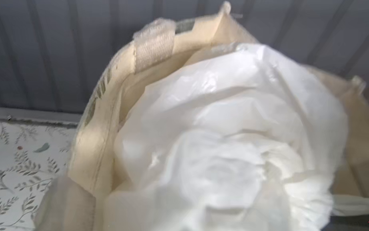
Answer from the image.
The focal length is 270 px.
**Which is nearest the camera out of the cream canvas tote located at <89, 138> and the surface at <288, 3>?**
Out of the cream canvas tote located at <89, 138> and the surface at <288, 3>, closest to the camera is the cream canvas tote located at <89, 138>.

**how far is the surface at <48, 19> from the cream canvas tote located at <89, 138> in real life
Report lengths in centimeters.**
The real-world distance between the cream canvas tote located at <89, 138> and the surface at <48, 19> is approximately 27.6 cm.

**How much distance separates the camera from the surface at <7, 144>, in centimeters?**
Seen from the camera, the surface at <7, 144> lies at a depth of 40.0 cm.

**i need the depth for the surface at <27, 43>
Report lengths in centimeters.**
In camera coordinates, the surface at <27, 43> has a depth of 37.7 cm.

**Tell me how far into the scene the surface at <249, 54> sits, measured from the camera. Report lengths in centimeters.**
The camera sees the surface at <249, 54> at a depth of 18.5 cm.

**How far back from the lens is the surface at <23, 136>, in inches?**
The distance between the lens and the surface at <23, 136> is 16.3 in.

